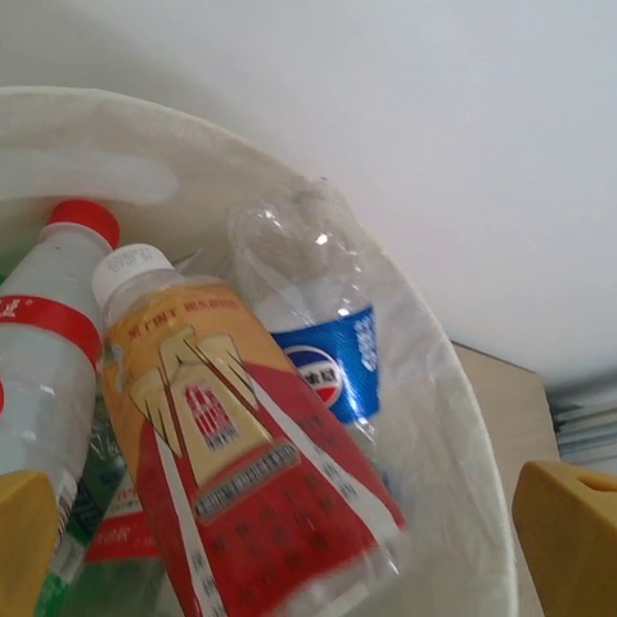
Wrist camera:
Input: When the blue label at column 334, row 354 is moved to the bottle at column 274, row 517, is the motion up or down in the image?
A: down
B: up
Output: A
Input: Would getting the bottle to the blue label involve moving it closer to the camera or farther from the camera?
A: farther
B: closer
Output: A
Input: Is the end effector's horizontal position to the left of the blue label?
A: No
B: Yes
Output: B
